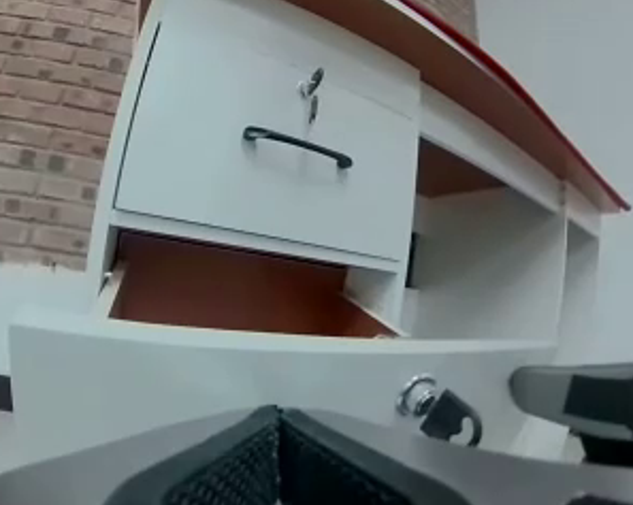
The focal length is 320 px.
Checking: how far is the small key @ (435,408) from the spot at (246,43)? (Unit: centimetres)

32.4 cm

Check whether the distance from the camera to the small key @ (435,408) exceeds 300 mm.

No

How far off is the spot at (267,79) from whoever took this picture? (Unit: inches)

11.1 in

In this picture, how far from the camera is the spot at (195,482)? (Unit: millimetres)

62 mm

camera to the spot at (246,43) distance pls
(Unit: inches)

10.6 in

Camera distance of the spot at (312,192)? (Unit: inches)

12.1 in

